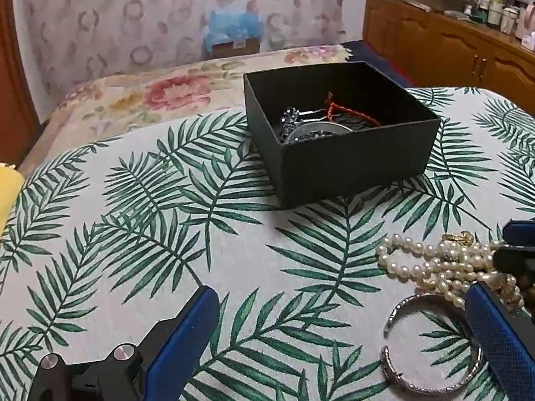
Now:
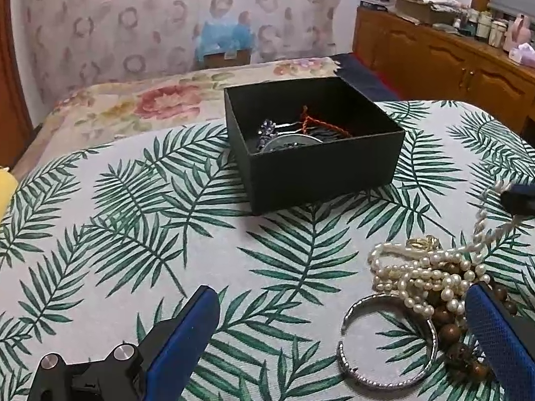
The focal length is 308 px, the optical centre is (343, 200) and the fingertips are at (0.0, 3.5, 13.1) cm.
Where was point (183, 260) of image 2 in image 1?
[206, 260]
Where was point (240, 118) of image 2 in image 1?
[264, 104]
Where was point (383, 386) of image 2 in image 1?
[429, 391]
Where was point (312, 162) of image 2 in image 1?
[343, 151]
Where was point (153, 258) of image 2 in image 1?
[173, 259]
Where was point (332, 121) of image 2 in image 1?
[358, 108]
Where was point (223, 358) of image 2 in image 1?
[256, 369]
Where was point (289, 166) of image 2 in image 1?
[320, 155]
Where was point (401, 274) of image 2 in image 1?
[441, 271]
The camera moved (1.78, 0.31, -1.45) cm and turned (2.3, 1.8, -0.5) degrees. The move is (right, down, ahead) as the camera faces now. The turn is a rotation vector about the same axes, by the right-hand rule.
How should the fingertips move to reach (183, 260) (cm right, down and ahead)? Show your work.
Same point in image 1: (206, 260)
Lens distortion: too large to triangulate
Depth by eye ≈ 18.9 cm
Right of the camera ≈ -11.1 cm
Down from the camera ≈ 4.1 cm
Offset = (right, down, depth) - fingertips = (-11.1, 4.1, 18.9) - (0.0, 3.5, 13.1) = (-11.1, 0.6, 5.8) cm
Between the fingers? no
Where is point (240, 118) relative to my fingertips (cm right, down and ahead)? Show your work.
Same point in image 1: (264, 104)
Lens distortion: too large to triangulate
Depth by eye ≈ 28.9 cm
Right of the camera ≈ -10.3 cm
Down from the camera ≈ -8.3 cm
Offset = (right, down, depth) - fingertips = (-10.3, -8.3, 28.9) - (0.0, 3.5, 13.1) = (-10.3, -11.8, 15.8) cm
Between the fingers? no
